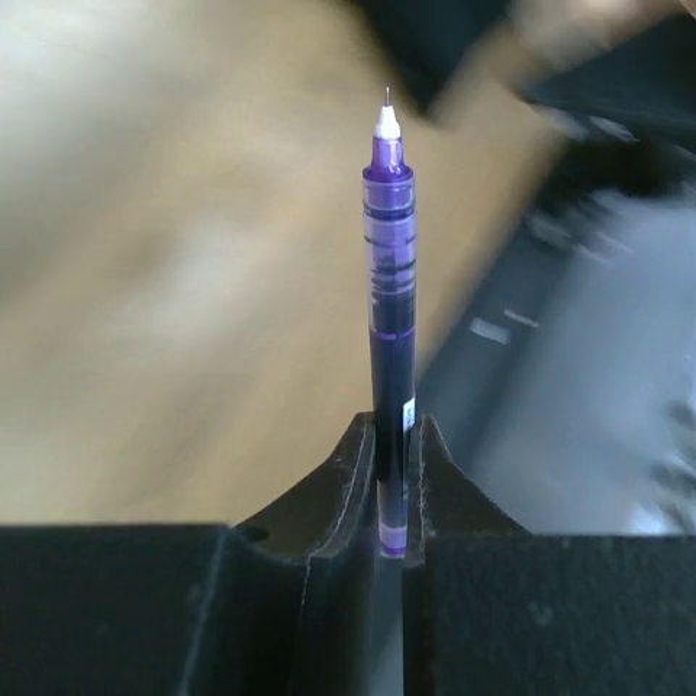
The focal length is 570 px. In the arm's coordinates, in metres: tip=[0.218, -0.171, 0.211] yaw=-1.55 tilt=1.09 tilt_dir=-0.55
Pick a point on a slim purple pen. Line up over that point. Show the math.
Slim purple pen: pixel (386, 177)
Spot straight below the gripper: (136, 385)
Error right in the picture ≈ -0.036 m (measured in the arm's xy plane; from this camera angle, the point appears right of the landing spot)
Error up in the picture ≈ 0.050 m
Picture right, in the arm's axes = (cos(yaw), sin(yaw)) = (cos(-1.55), sin(-1.55)) = (0.021, -1.000)
Picture up, in the arm's axes = (-sin(yaw), cos(yaw)) = (1.000, 0.021)
Move = error right * picture right + error up * picture up = -0.036 * (0.021, -1.000) + 0.050 * (1.000, 0.021) = (0.049, 0.037) m
Target = tip + move = (0.218, -0.171) + (0.049, 0.037) = (0.267, -0.134) m
Distance to move = sqrt(0.049^2 + 0.037^2) = 0.061 m
Already lined up (within 0.02 m)? 0.061 >= 0.02, so no
